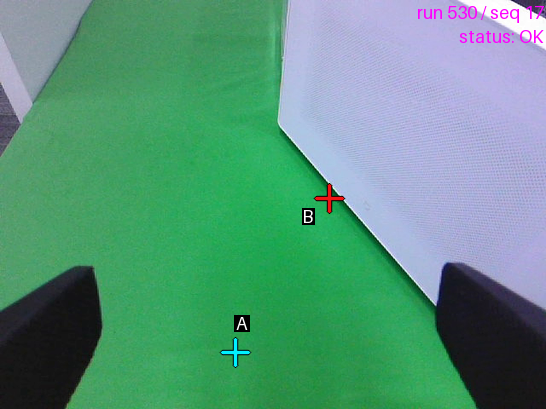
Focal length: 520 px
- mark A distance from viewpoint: 393 mm
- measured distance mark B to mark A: 190 mm
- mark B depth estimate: 515 mm
